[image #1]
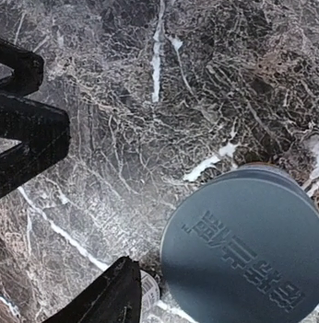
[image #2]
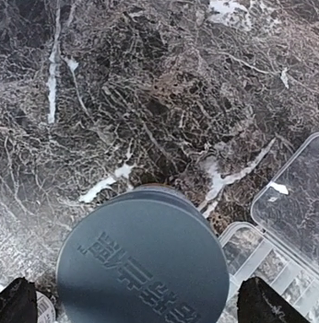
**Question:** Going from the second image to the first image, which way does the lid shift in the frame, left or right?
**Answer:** right

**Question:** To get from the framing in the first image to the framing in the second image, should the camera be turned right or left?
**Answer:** right

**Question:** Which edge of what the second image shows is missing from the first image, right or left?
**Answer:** right

